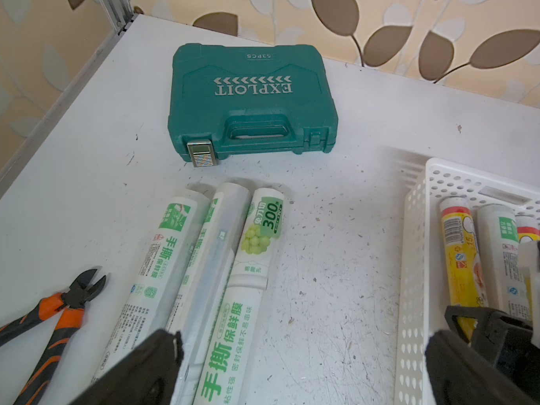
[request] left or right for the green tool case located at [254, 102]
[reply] Left.
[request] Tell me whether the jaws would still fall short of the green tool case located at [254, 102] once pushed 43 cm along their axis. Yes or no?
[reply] No.
